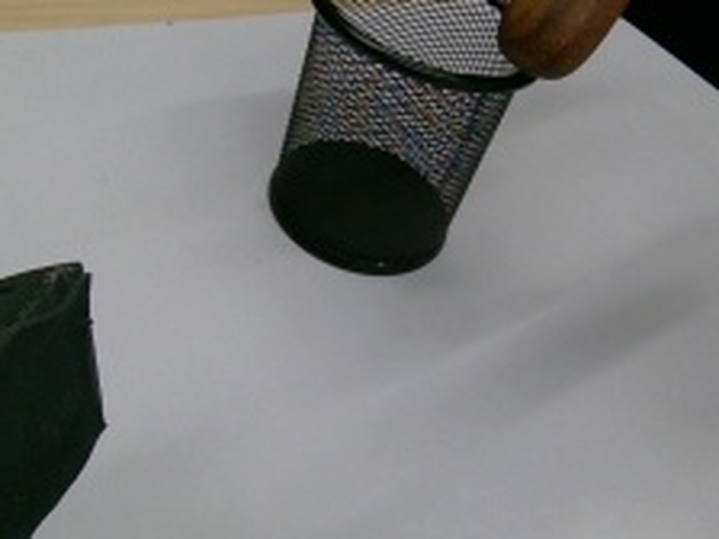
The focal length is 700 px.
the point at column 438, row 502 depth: 229 mm
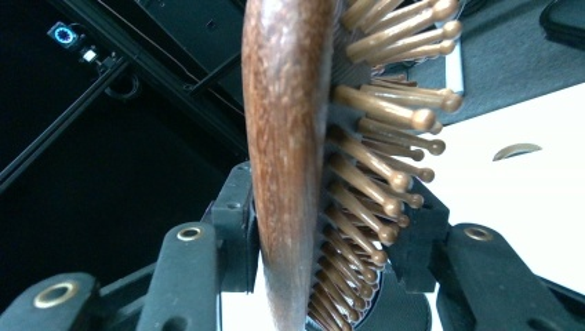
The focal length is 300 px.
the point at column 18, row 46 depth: 1048 mm
